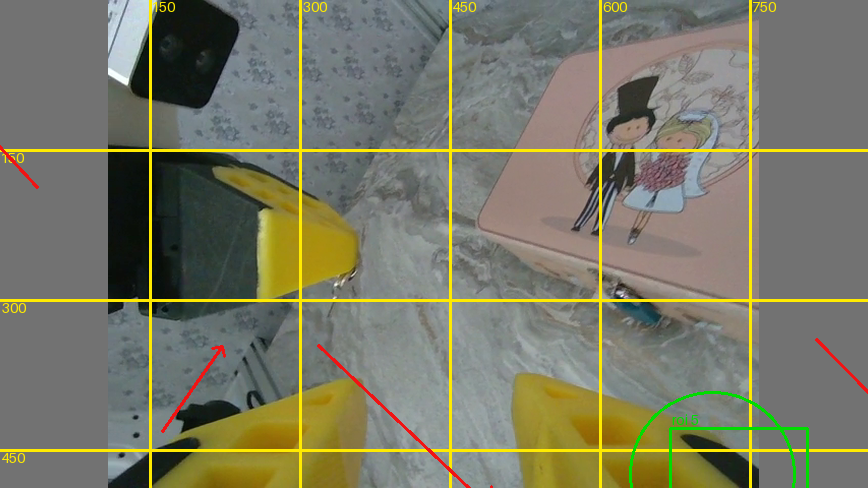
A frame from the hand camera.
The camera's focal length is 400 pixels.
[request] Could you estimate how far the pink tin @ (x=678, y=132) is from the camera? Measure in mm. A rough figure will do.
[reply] 240
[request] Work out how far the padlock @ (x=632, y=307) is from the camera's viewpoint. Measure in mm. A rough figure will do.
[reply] 257
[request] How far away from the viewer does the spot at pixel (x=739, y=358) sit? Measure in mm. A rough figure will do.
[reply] 241
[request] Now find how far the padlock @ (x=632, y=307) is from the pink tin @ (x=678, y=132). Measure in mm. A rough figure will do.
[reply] 112
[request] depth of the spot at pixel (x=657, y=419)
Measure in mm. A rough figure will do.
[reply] 69
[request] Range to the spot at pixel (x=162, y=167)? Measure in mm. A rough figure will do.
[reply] 139
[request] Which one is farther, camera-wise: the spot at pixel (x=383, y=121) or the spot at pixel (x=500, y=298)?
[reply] spot at pixel (x=383, y=121)
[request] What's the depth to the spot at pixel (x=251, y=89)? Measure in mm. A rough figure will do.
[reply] 671
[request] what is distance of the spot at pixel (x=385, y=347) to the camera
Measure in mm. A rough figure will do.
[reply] 480
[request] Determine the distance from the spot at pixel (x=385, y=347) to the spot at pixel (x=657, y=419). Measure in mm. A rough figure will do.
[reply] 433
